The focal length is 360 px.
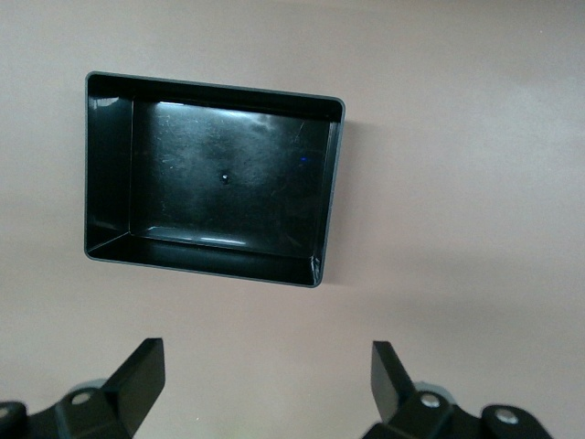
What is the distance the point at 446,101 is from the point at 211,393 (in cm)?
60.6

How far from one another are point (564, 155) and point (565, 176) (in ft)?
0.10

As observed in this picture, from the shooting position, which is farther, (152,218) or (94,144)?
(152,218)

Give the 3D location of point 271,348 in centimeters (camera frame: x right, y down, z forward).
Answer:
(-4.0, 21.5, 59.2)

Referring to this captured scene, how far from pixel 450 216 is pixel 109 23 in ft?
1.91

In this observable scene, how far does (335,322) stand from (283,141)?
0.987ft

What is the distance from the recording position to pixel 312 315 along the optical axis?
0.58 meters

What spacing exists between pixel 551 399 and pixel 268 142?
626mm

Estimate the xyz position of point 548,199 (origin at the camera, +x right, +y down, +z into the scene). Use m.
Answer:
(0.381, -0.032, 0.526)

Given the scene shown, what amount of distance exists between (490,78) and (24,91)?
69.4cm

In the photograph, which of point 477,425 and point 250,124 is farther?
point 250,124

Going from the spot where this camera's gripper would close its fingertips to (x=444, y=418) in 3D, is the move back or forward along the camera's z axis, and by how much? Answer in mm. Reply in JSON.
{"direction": "back", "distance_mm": 66}

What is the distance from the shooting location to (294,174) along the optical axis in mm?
538

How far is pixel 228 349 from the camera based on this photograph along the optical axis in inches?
23.48

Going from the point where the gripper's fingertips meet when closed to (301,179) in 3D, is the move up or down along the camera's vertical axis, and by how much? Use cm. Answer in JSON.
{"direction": "up", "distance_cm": 12.2}

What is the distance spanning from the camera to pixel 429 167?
0.53 m

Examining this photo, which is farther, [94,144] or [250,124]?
[250,124]

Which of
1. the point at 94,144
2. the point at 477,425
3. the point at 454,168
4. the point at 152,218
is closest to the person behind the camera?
the point at 477,425

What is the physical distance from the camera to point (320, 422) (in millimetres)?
612

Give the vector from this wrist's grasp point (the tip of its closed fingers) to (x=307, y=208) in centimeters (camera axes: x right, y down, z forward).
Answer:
(3.0, -7.8, 38.2)

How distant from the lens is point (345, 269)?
1.842 ft

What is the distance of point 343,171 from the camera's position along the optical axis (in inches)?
21.04

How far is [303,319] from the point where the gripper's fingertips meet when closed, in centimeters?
42.9

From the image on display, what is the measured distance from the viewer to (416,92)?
50.9 centimetres

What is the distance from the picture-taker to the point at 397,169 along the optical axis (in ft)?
1.74

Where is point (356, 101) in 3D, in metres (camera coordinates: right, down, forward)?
(0.091, -0.174, 0.515)

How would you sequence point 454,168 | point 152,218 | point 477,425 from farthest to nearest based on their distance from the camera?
point 152,218 → point 454,168 → point 477,425
